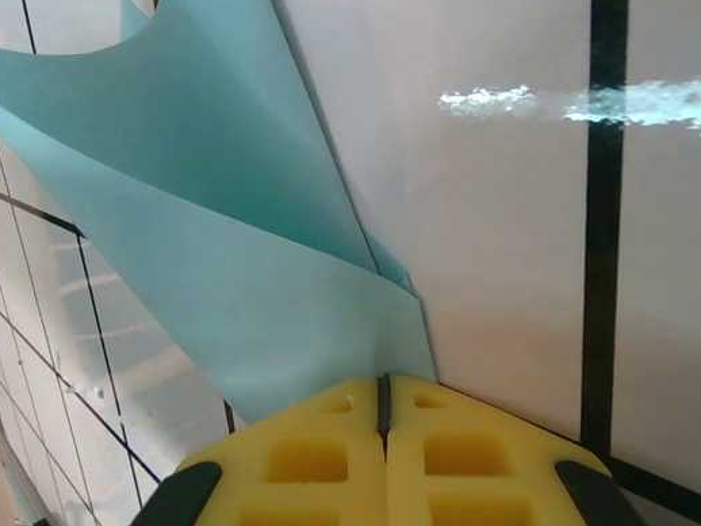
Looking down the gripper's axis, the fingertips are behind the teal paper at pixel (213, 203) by 0.7 inches.
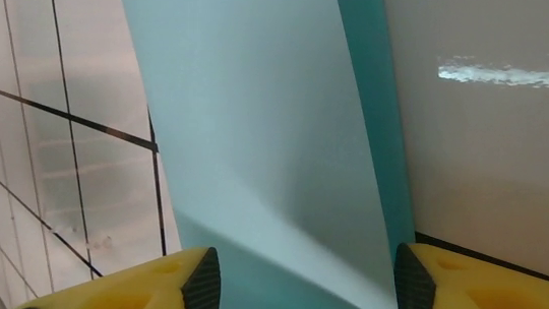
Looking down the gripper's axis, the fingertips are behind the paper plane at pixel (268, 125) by 0.9 inches.
